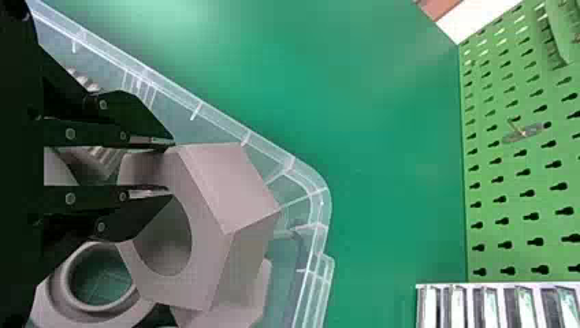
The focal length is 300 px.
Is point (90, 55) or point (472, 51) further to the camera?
point (472, 51)

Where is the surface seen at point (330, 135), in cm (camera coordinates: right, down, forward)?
(7.0, -5.5, 52.9)

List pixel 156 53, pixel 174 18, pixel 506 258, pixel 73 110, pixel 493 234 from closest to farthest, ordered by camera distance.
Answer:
pixel 73 110 → pixel 156 53 → pixel 174 18 → pixel 506 258 → pixel 493 234

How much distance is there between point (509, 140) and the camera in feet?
2.173

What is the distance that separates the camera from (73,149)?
0.763 feet

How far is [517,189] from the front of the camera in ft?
1.953

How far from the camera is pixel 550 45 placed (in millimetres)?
695

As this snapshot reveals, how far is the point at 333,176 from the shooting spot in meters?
0.498

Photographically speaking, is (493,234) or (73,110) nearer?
(73,110)

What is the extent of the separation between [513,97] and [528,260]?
15.75 inches

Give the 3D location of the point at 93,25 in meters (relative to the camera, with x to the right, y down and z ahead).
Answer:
(-0.255, -0.183, 0.377)

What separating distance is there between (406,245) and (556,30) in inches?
23.96

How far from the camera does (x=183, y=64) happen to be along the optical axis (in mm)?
425

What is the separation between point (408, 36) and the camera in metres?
0.822

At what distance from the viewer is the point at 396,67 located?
28.65 inches

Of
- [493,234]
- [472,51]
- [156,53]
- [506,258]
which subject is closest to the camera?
[156,53]

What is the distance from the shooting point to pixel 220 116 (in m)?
0.253

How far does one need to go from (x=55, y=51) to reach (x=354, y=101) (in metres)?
0.486

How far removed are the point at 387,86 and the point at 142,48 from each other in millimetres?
509

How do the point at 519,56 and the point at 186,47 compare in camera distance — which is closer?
the point at 186,47

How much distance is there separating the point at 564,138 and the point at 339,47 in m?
0.479

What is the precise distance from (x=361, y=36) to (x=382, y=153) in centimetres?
30.5

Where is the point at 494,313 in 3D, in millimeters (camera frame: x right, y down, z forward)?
(271, 197, 390)
